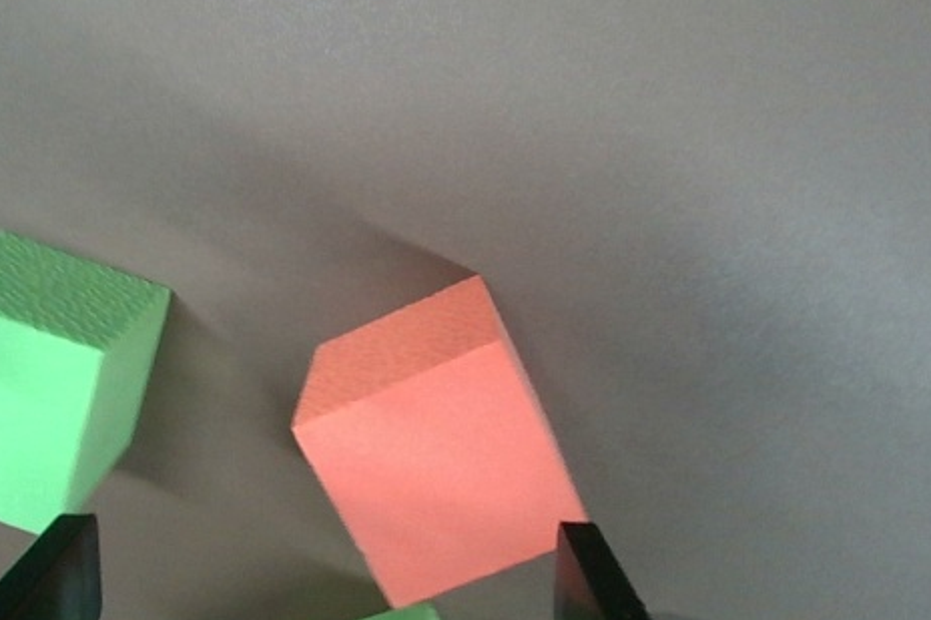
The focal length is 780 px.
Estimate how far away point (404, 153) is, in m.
0.238
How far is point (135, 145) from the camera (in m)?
0.241
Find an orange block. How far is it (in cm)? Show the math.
Pixel: (422, 428)
Opposite edges: (329, 496), (536, 402)
Size in the image = √((536 − 329)² + (496 − 402)²) = 227 px
Actual size ≈ 5.8 cm
Depth = focal length × actual size ÷ size in the image = 780 × 5.8 ÷ 227 = 19.9 cm
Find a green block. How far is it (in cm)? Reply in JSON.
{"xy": [13, 352], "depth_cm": 19.4}
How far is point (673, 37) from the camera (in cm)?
22.7
